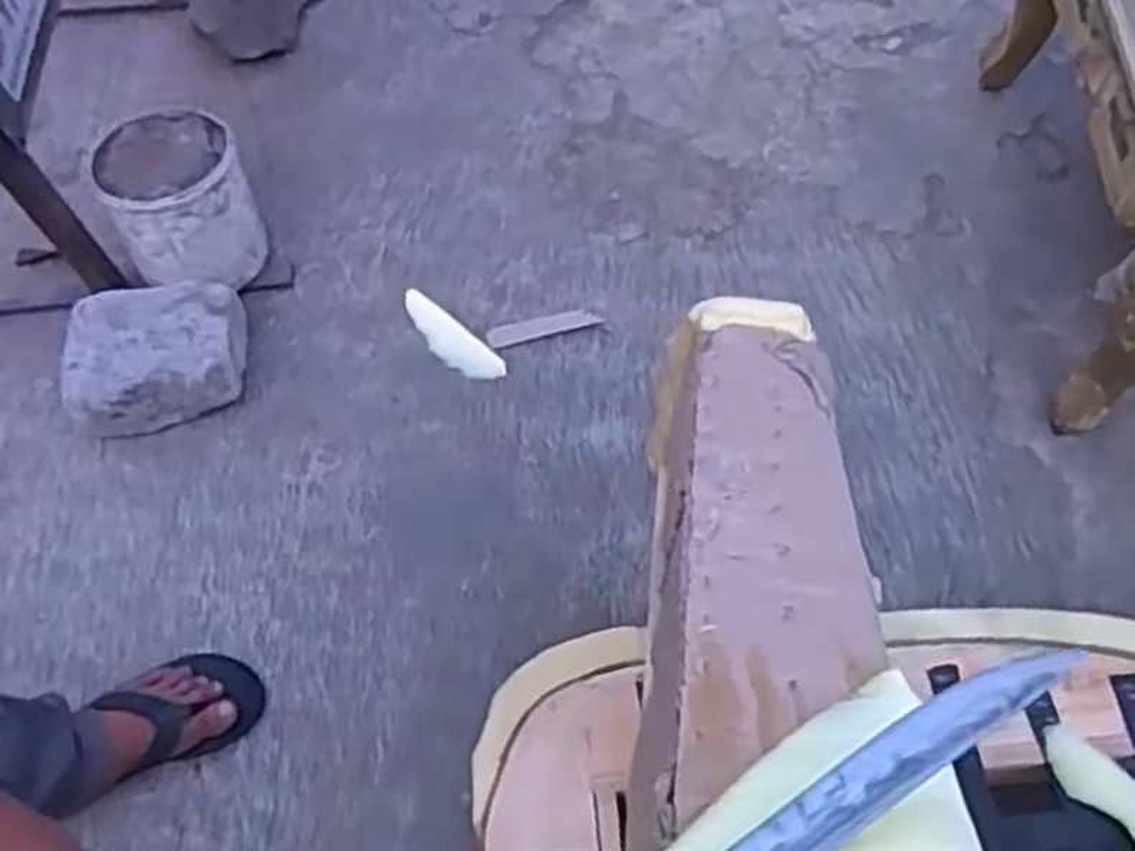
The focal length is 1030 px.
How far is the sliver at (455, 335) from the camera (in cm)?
132.8
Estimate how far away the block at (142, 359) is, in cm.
127.3
